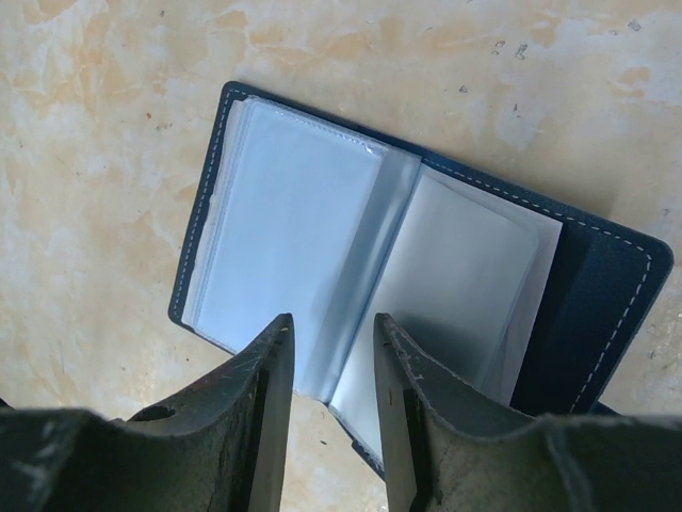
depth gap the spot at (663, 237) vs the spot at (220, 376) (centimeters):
3
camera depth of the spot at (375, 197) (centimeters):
15
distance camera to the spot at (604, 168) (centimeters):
13
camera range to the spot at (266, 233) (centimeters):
18
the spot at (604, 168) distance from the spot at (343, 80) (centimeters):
9
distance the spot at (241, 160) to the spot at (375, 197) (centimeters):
6
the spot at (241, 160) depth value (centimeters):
18
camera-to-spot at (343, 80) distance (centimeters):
16
